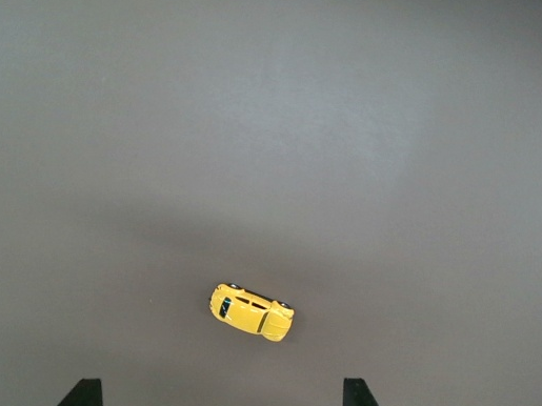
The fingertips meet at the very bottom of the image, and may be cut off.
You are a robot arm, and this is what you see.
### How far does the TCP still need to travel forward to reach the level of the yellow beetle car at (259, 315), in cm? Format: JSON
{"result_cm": 32.7}

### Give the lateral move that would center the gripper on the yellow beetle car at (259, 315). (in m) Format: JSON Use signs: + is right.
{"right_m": 0.022}

